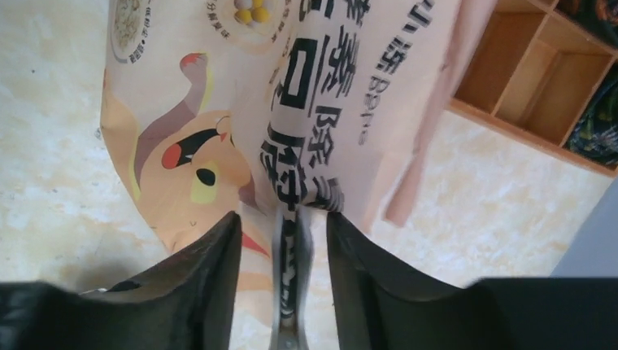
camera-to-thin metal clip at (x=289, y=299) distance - 13.1 cm
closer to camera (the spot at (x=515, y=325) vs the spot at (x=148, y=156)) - the spot at (x=515, y=325)
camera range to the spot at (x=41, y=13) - 21.2 cm
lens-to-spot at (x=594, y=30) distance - 26.3 cm
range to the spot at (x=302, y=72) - 11.4 cm
